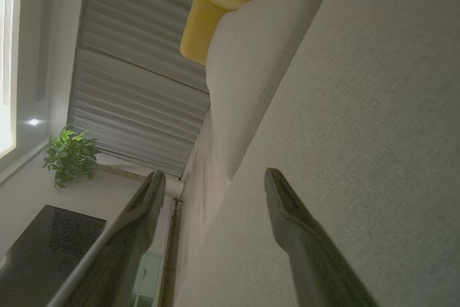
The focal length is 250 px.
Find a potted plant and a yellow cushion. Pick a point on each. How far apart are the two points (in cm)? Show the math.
Potted plant: pixel (72, 150), depth: about 338.1 cm
Yellow cushion: pixel (205, 13), depth: about 252.6 cm
Offset across the image: about 232.4 cm
Depth offset = 338.1 - 252.6 = 85.5 cm
Total distance = sqrt(offset across the image^2 + depth offset^2) = sqrt(232.4^2 + 85.5^2) = 247.6 cm
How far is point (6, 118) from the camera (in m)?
2.717
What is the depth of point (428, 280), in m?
0.124
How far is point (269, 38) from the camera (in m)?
0.610
